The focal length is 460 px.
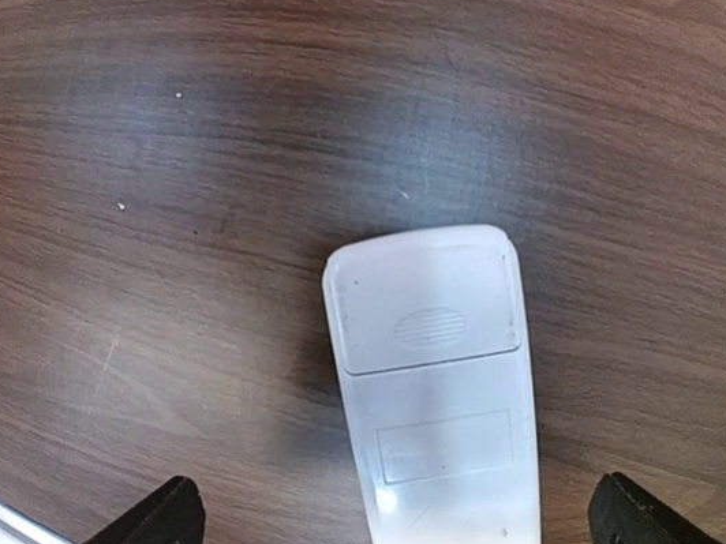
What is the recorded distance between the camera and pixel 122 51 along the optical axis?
14.1 cm

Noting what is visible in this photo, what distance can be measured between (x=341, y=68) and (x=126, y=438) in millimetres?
151

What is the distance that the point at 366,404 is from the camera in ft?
0.405

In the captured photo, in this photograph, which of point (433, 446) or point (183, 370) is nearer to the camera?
point (433, 446)

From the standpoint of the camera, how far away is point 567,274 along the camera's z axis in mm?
134

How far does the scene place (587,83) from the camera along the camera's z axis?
0.129 meters

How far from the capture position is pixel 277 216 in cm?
14.0

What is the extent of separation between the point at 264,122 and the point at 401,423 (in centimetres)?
9.9

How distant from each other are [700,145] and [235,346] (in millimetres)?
173

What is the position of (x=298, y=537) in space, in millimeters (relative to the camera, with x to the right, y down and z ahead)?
(-24, 96, 148)

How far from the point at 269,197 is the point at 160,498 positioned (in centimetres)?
9.2

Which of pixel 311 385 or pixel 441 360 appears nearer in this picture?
pixel 441 360

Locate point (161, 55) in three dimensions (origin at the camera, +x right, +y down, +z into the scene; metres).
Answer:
(-0.071, -0.075, 0.140)

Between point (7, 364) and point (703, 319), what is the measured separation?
0.272 metres

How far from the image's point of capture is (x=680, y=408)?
0.438ft

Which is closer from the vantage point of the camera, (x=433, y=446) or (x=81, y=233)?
(x=433, y=446)

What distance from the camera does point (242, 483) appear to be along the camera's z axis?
0.148 metres

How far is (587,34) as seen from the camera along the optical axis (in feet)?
0.419

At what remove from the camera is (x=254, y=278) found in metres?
0.142

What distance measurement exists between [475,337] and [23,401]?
18.1cm

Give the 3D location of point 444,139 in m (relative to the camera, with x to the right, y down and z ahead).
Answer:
(0.024, -0.040, 0.134)
